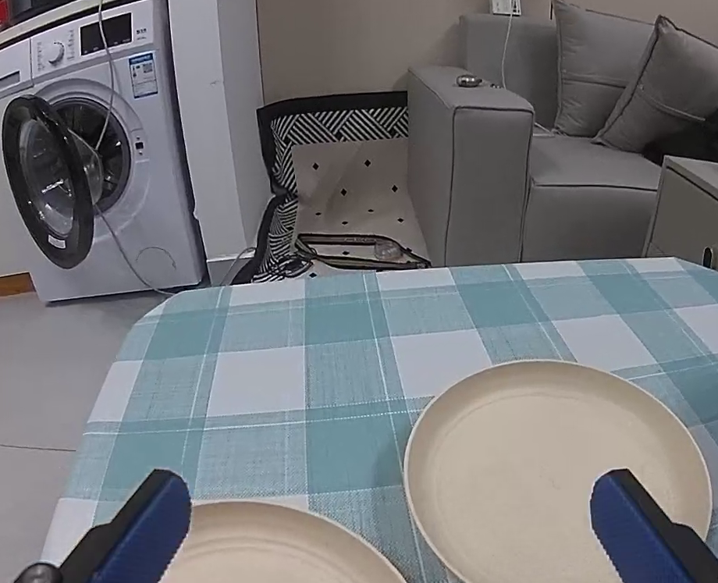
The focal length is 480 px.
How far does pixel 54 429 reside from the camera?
36.43 inches

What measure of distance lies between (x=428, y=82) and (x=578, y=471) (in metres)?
1.157

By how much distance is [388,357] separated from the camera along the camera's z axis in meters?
0.389

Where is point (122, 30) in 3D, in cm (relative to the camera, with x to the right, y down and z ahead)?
(-59.6, -65.9, 96.3)

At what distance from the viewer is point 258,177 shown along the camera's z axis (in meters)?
1.563

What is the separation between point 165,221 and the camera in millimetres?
1254

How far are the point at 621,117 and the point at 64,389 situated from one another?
171.7cm

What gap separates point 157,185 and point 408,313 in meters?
1.012

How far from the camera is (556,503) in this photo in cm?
25.8

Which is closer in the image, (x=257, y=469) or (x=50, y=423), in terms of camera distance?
(x=257, y=469)

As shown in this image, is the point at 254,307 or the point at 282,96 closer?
the point at 254,307

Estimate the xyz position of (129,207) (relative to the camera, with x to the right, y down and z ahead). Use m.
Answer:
(-0.639, -0.241, 1.217)

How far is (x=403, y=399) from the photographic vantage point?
1.143 ft

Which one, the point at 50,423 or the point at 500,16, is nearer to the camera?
the point at 50,423

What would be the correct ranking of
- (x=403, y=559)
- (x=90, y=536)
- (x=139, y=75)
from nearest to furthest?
1. (x=90, y=536)
2. (x=403, y=559)
3. (x=139, y=75)

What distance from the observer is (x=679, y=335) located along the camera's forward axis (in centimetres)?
38.8

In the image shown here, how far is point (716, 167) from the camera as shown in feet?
2.436

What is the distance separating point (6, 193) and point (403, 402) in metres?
1.560

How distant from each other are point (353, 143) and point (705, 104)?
47.66 inches

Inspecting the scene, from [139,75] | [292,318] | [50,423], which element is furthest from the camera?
[139,75]

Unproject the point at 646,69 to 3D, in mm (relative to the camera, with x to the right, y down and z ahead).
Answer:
(785, -647, 1063)

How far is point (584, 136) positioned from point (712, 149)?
1.401ft

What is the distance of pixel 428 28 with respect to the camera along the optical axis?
1498 millimetres
